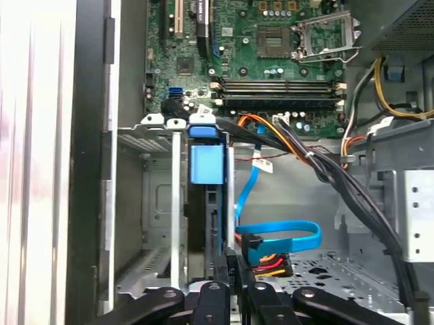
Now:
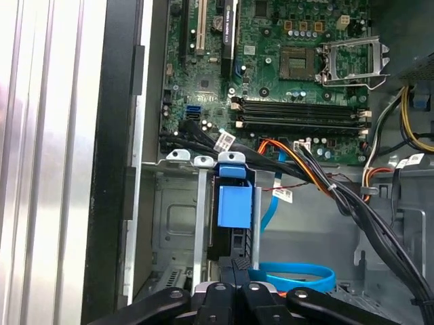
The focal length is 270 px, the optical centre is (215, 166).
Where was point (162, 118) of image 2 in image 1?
[146, 101]
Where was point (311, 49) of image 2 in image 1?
[286, 27]
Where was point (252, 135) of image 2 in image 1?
[233, 112]
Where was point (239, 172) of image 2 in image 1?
[210, 132]
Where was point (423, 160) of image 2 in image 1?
[393, 122]
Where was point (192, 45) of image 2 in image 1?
[171, 29]
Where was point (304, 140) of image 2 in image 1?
[282, 114]
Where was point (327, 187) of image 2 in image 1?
[304, 154]
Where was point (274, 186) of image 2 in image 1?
[254, 156]
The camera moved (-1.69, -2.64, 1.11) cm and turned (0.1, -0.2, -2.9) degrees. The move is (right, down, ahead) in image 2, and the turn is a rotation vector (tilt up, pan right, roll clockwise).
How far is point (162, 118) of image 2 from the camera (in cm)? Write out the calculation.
Match in image 1: (146, 101)
Lens distortion: small
Corrected for the turn = (146, 101) rotated by (-0.1, 0.2, 2.9) degrees = (150, 98)
Disparity in y = 98 - 118 = -20 px
Pixels from centre = 98 - 166 = -68 px
Depth = (focal length · move down - pixels from centre · move ahead) / disparity = (270 · (-2.64) - (-68) · 1.11) / (-20) = (-712.8 - (-75.48)) / (-20) = -637.32 / (-20) = 31.9 cm
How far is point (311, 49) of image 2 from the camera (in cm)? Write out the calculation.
Match in image 1: (286, 27)
Lens distortion: small
Corrected for the turn = (286, 27) rotated by (-0.1, 0.2, 2.9) degrees = (294, 31)
Disparity in y = 31 - 49 = -18 px
Pixels from centre = 31 - 166 = -135 px
Depth = (focal length · move down - pixels from centre · move ahead) / disparity = (270 · (-2.64) - (-135) · 1.11) / (-18) = (-712.8 - (-149.85)) / (-18) = -562.95 / (-18) = 31.3 cm
